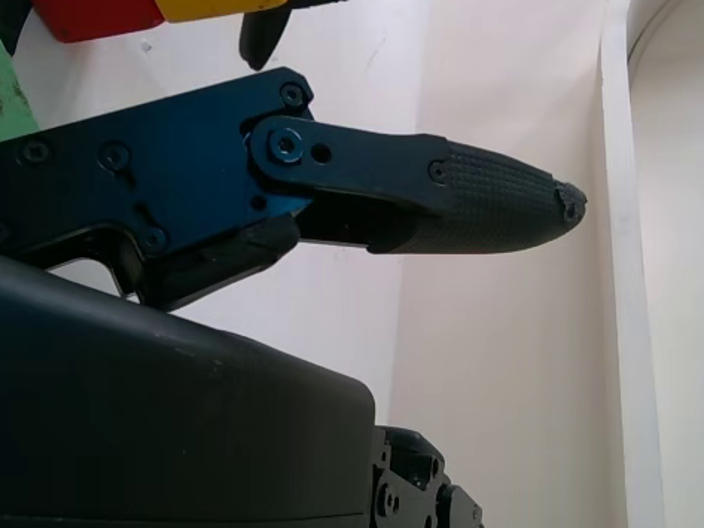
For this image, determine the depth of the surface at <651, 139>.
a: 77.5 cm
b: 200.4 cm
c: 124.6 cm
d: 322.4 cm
a
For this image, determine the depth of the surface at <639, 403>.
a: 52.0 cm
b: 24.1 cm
a
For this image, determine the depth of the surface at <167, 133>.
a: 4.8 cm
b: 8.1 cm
b
